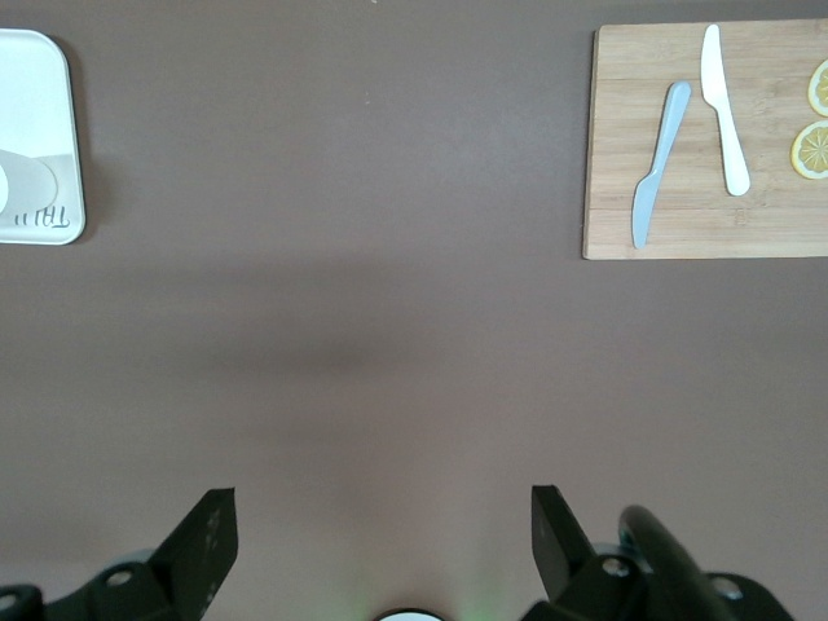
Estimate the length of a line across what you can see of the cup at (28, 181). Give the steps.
True size ~ 5.8 cm
Edge pixels: (28, 158), (28, 211)
Size in pixels = 211 - 158 = 53 px
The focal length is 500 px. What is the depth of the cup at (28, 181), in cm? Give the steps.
Depth = focal length * true size / size in pixels = 500 * 5.8 / 53 = 54.7 cm
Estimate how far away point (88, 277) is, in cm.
57.8
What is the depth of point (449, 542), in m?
0.651
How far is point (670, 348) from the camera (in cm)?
58.9
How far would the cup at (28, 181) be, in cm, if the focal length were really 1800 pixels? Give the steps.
Depth = focal length * true size / size in pixels = 1800 * 5.8 / 53 = 197.0 cm
